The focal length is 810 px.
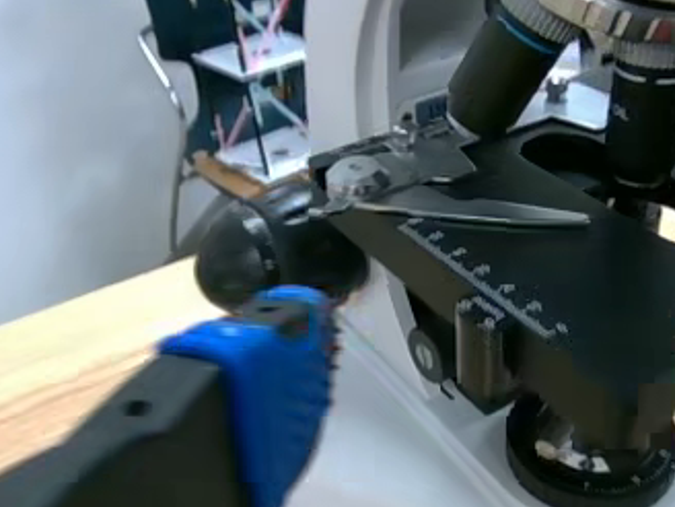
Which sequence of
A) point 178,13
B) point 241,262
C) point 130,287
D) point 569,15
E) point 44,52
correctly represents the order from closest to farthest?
point 569,15
point 241,262
point 130,287
point 178,13
point 44,52

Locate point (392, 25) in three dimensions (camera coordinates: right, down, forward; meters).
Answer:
(0.019, -0.075, 0.275)

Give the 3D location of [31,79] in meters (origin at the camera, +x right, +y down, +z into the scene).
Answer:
(-0.493, -0.280, 1.425)

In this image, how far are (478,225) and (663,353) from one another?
0.221 feet

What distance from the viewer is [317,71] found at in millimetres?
311

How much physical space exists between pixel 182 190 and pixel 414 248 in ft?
4.31

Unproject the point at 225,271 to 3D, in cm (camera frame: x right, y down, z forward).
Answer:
(-4.1, 0.7, 31.3)

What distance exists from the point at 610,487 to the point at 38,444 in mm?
301

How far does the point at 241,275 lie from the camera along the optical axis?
0.31 m

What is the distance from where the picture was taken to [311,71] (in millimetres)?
314

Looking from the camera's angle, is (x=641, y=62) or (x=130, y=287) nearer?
(x=641, y=62)

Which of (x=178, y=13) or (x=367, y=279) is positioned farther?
(x=178, y=13)

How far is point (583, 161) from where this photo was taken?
0.876 ft

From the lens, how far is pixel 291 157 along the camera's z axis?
134.7 centimetres

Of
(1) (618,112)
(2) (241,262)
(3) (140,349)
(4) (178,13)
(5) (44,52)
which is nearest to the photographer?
(1) (618,112)

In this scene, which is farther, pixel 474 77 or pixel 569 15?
pixel 474 77

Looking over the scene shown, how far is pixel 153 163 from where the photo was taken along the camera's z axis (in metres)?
1.60

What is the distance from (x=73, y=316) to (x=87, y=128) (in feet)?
3.42

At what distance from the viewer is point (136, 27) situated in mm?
1502

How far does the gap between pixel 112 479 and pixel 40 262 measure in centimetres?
151.2

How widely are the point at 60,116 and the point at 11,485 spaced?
1.47 meters

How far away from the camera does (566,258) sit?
0.20 meters

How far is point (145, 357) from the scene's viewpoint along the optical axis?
48.8 cm
